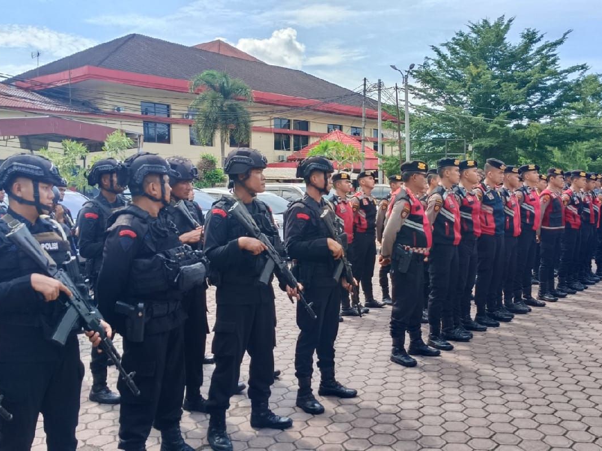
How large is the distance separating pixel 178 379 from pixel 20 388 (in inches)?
39.8

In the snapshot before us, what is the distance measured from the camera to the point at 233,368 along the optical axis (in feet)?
12.1

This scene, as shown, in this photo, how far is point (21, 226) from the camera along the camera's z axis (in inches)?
104

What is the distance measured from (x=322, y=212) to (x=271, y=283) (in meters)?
0.89

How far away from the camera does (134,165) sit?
324 cm

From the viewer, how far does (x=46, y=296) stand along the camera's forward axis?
2.56m

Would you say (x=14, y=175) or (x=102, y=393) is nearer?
(x=14, y=175)

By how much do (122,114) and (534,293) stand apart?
24301 mm

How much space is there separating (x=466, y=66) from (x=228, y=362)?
24.1m

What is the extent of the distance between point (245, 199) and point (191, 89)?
2692cm

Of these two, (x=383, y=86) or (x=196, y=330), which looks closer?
(x=196, y=330)

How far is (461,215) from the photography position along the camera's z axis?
6.30 m

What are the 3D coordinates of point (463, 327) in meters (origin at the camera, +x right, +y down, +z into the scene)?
(1.95, 1.23, 6.34)

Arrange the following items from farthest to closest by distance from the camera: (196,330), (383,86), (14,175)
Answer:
(383,86) > (196,330) > (14,175)

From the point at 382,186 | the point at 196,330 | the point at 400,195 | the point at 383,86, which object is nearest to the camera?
the point at 196,330

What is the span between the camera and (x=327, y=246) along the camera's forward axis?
13.9ft

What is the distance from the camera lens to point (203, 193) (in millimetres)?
12083

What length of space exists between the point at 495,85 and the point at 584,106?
681cm

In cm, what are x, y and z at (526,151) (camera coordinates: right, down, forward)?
(1019, -336, 2396)

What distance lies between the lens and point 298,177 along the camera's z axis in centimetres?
477

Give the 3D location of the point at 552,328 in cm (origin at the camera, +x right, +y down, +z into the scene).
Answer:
(318, 131, 671)

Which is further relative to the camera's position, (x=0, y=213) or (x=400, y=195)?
(x=400, y=195)

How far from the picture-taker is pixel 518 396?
14.7 feet
